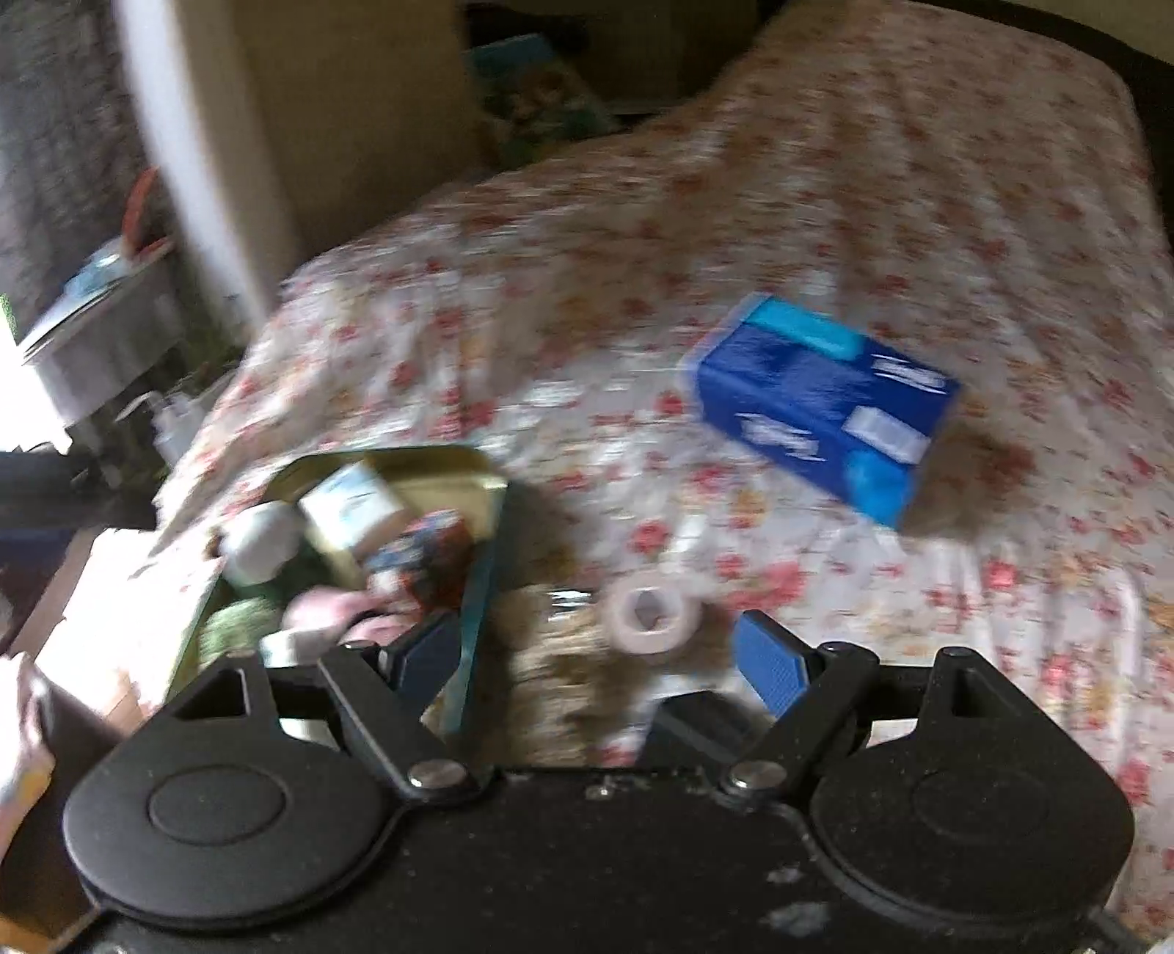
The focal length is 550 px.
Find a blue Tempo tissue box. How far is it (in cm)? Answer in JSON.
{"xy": [841, 409], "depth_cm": 28.5}
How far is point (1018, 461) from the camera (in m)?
0.302
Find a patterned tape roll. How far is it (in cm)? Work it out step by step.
Pixel: (650, 610)
Edges: (603, 615), (701, 615)
Size in pixels = 701 - 603 = 98 px
Actual size ≈ 5.2 cm
Distance = focal length * actual size / size in pixels = 550 * 5.2 / 98 = 29.2 cm
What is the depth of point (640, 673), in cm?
28.6
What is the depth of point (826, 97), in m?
0.589
